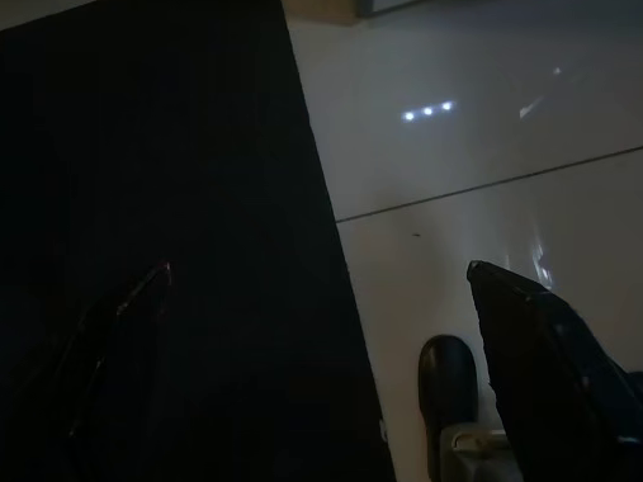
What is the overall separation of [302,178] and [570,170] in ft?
1.077

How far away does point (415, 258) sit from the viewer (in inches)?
25.31

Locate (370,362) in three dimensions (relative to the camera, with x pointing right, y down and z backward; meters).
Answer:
(0.061, 0.149, -0.639)

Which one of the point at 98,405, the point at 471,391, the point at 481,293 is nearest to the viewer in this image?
the point at 98,405

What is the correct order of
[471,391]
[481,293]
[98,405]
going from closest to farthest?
[98,405], [481,293], [471,391]

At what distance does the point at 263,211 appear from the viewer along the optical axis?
2.153 ft

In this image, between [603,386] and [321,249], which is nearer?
[603,386]

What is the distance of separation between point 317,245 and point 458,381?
0.759ft

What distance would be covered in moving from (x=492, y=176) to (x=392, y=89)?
16.7 cm

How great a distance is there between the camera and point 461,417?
591 mm

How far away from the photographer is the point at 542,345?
0.081 metres

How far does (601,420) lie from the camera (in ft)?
0.222

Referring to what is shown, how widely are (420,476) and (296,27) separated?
58.5cm

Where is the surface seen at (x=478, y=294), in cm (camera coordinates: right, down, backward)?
(3.3, 1.1, -11.0)

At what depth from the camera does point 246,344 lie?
64.7 centimetres

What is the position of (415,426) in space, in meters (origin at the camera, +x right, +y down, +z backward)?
(0.114, 0.225, -0.629)

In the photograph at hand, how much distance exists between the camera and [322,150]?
0.656 m

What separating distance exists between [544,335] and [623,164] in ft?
2.167

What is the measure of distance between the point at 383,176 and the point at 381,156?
0.026 meters

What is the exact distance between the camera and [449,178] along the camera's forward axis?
64.5 centimetres

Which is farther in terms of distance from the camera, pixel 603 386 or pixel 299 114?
pixel 299 114

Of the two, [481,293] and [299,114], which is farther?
[299,114]

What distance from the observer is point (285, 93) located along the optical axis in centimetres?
66.3
